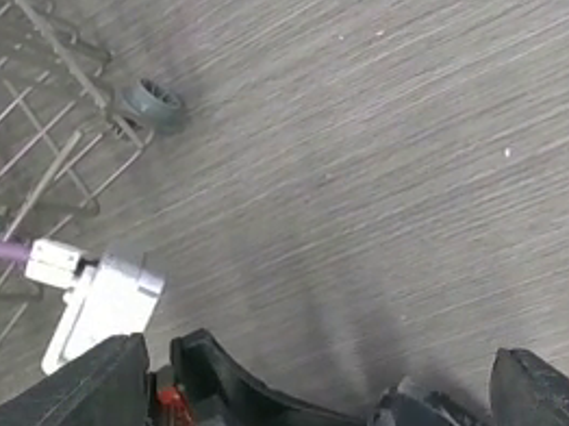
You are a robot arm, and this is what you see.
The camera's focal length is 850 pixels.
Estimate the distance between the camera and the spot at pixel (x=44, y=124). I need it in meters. ~0.529 metres
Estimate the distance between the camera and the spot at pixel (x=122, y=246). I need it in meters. ~0.498 metres
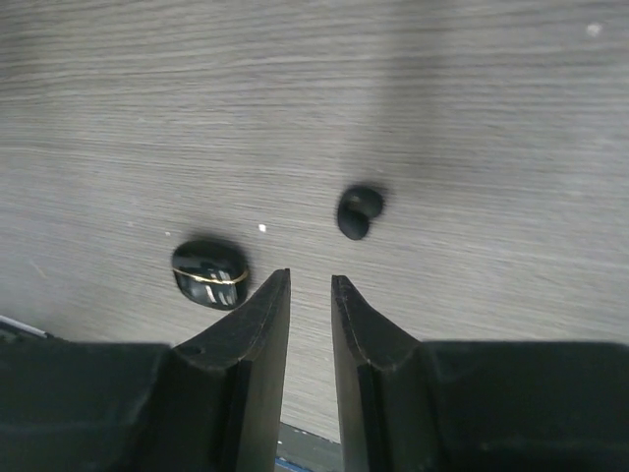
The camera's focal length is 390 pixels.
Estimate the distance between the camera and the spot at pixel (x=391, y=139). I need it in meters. ~0.173 metres
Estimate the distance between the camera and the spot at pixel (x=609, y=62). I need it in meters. ~0.131 metres
